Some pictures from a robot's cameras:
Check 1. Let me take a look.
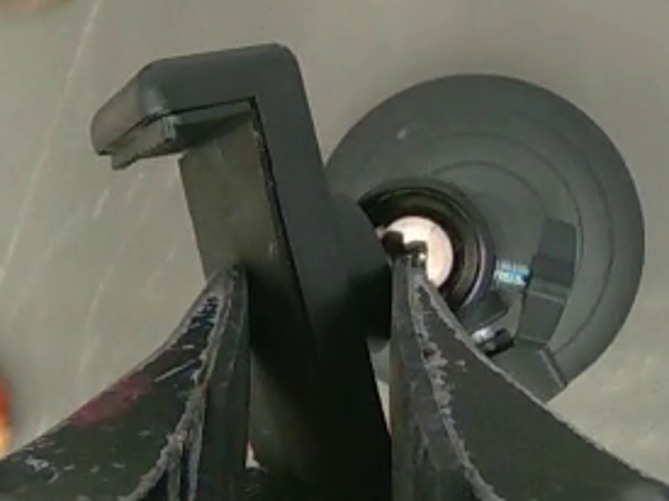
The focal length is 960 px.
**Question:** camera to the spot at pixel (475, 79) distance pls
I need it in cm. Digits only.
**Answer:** 31.4

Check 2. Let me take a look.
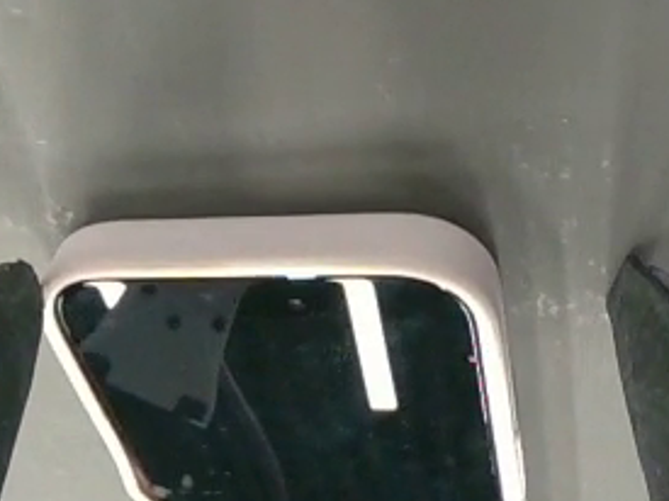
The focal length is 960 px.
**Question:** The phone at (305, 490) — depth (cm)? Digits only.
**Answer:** 18.7

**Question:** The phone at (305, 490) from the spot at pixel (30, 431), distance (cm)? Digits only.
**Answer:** 6.3

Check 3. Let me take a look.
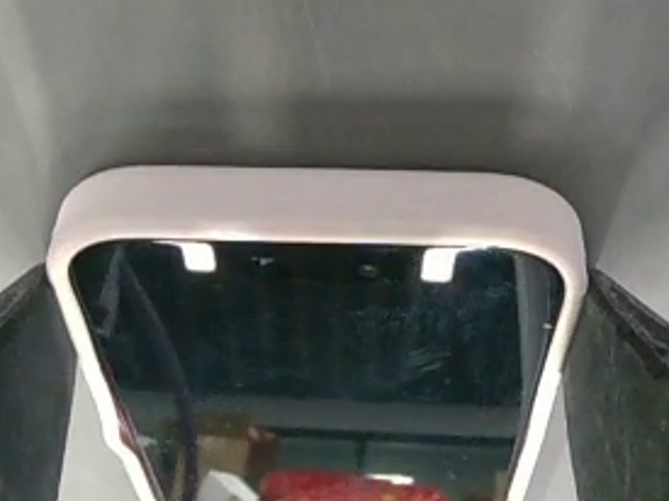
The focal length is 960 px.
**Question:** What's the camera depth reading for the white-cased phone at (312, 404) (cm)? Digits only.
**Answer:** 15.9

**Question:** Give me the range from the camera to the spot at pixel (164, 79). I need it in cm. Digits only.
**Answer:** 11.7

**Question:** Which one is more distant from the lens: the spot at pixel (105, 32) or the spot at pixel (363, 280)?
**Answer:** spot at pixel (363, 280)

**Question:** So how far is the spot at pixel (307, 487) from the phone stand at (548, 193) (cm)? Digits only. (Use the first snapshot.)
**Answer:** 19.6

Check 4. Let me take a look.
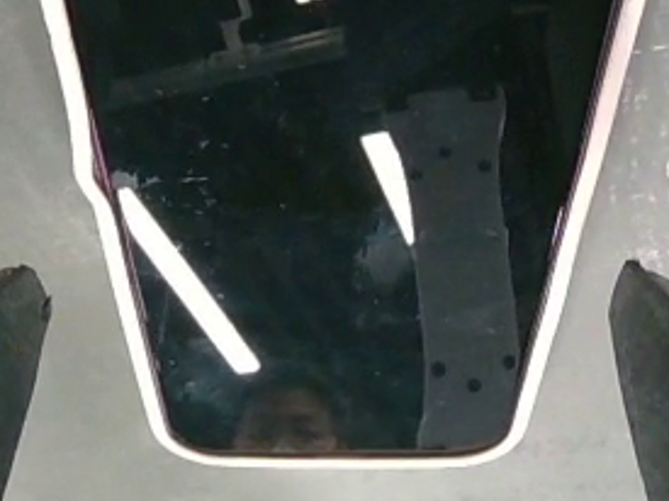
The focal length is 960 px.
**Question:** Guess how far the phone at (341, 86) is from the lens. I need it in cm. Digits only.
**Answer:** 12.8

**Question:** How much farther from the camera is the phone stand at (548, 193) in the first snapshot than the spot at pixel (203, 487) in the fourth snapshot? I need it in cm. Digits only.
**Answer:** 6.9

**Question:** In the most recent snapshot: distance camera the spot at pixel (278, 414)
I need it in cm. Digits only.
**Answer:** 19.3

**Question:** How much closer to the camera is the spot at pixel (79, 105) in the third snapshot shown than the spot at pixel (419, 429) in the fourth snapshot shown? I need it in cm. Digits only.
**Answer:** 7.8

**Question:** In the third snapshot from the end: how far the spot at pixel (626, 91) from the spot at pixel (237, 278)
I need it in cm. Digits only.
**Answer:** 6.3

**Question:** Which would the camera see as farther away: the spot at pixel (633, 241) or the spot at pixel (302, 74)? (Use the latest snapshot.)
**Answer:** spot at pixel (633, 241)

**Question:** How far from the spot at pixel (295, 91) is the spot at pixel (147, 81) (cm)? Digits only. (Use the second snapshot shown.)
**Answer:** 2.1

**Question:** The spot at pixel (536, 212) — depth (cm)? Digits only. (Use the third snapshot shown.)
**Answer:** 12.7

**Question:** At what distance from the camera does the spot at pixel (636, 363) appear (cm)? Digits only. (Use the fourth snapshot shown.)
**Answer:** 13.8

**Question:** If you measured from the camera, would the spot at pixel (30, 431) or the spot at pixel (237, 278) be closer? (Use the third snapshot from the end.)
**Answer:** spot at pixel (237, 278)

